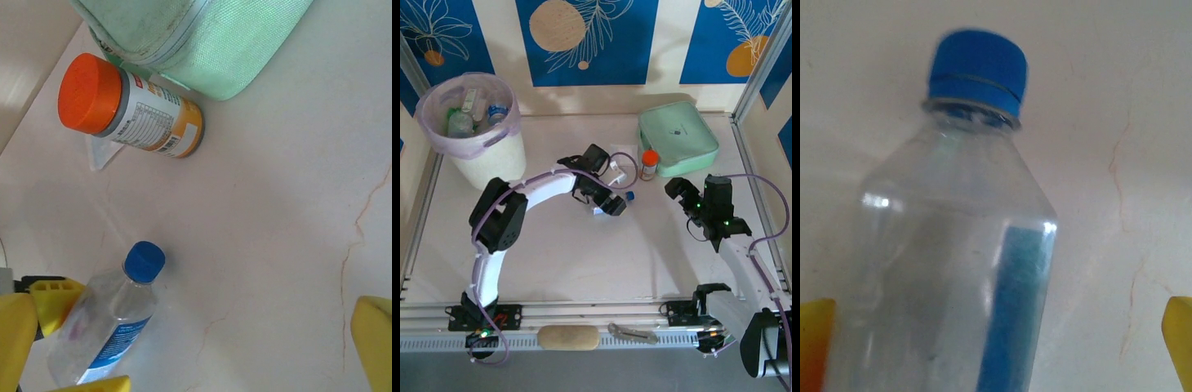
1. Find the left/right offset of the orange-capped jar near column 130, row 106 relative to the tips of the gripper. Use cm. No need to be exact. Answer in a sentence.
The off-center distance of the orange-capped jar near column 130, row 106 from the gripper centerline is 4 centimeters left.
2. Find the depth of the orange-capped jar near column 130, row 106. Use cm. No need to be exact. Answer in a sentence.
The z-distance from the camera to the orange-capped jar near column 130, row 106 is 22 centimeters.
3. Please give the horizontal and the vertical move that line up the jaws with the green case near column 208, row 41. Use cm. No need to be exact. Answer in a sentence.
Lining the jaws up with the green case near column 208, row 41 requires a translation of 1 centimeter right and 7 centimeters up.
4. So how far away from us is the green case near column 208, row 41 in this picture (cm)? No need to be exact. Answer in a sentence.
The green case near column 208, row 41 has a depth from the camera of 20 centimeters.
